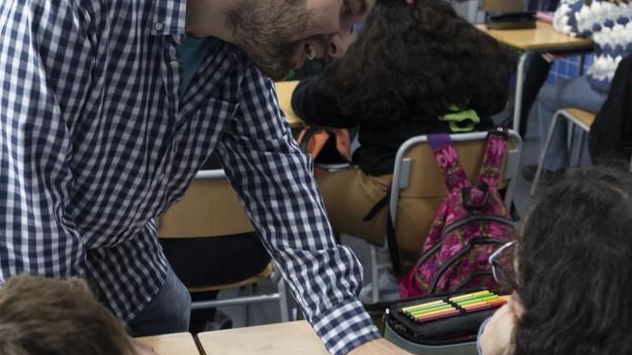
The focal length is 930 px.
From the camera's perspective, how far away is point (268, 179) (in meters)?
1.53

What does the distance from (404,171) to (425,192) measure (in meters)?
0.10

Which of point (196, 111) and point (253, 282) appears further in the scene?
point (253, 282)

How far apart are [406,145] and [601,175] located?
1.66 meters

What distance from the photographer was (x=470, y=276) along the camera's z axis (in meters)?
2.38

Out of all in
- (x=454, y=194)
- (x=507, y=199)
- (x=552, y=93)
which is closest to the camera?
(x=454, y=194)

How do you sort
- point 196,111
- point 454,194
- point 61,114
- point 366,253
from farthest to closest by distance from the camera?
point 366,253 > point 454,194 > point 196,111 > point 61,114

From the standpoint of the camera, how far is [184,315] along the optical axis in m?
1.77

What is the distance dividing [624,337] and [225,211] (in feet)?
5.42

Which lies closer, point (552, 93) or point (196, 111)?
point (196, 111)

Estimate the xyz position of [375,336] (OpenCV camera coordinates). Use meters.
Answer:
(0.09, 0.25, 1.44)

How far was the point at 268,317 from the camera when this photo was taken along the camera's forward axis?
332 cm

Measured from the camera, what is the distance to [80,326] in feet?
2.77

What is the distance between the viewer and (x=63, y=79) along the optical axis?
1.18 m

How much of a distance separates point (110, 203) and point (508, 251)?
0.62m

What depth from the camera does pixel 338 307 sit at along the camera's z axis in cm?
146

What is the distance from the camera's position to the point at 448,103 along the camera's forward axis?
109 inches

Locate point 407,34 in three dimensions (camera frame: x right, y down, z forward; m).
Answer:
(0.27, -0.42, 2.75)

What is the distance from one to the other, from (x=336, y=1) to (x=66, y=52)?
0.36 metres

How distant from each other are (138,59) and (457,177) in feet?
4.71

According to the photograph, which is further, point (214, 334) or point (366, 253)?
point (366, 253)

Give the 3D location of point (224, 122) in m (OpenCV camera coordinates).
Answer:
(-0.14, -0.09, 1.45)

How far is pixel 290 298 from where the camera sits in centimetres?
281
